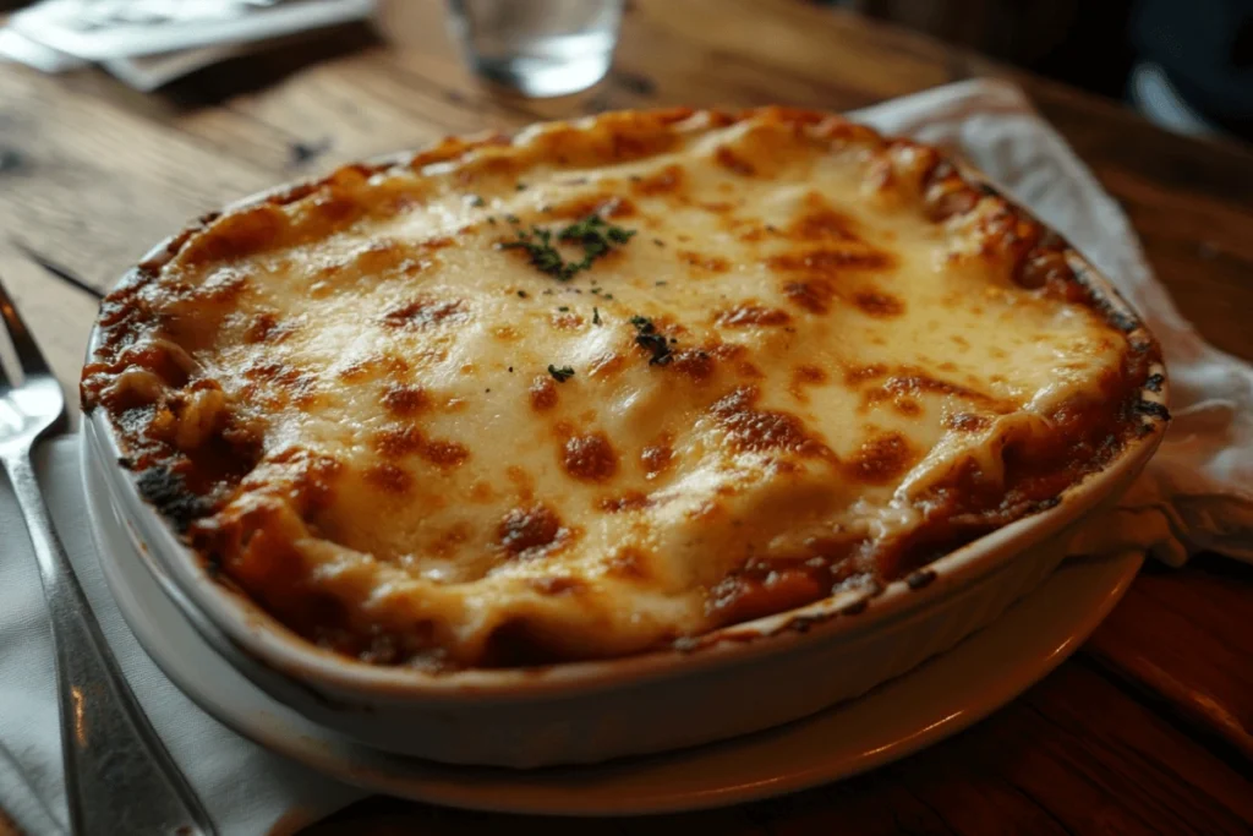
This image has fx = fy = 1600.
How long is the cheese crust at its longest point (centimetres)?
In the real world, the longest dimension of the cheese crust is about 27.2 cm.
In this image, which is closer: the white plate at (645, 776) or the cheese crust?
Checking the white plate at (645, 776) against the cheese crust, the one with less depth is the white plate.
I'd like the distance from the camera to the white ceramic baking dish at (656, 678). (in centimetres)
The range from the camera to the white ceramic baking dish at (656, 678) is 33.2 cm.
